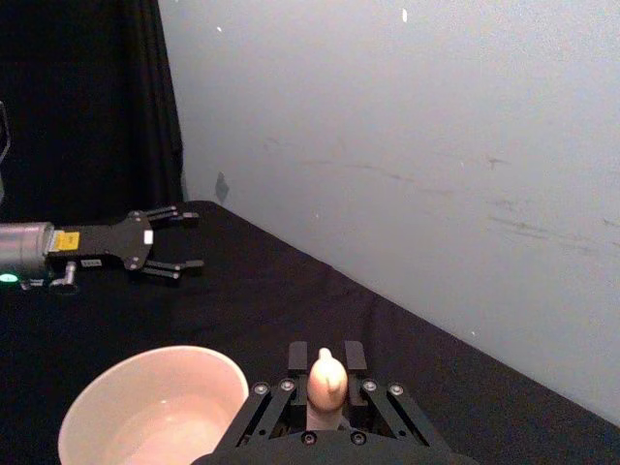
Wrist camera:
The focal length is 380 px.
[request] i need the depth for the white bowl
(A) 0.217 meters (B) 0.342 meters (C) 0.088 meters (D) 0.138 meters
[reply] B
